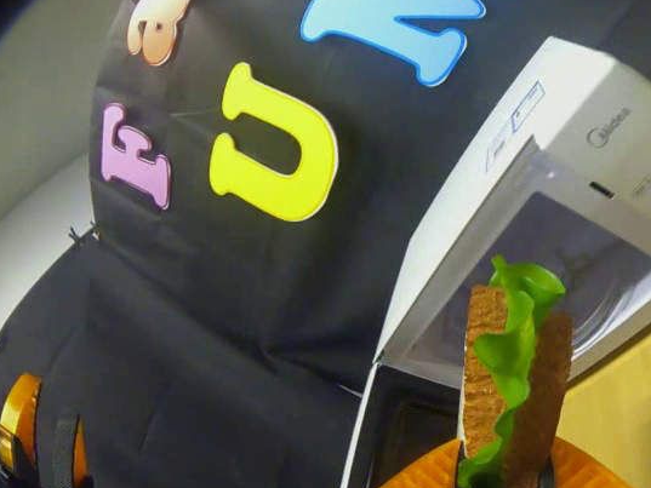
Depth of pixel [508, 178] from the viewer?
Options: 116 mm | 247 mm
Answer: 247 mm
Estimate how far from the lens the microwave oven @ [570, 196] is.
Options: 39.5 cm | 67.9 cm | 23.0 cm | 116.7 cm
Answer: 23.0 cm
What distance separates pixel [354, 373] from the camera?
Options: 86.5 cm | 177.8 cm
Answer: 86.5 cm
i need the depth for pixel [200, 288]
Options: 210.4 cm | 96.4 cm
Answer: 96.4 cm
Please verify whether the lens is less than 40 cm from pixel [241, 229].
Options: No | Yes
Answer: No
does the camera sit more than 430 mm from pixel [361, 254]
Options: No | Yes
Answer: Yes
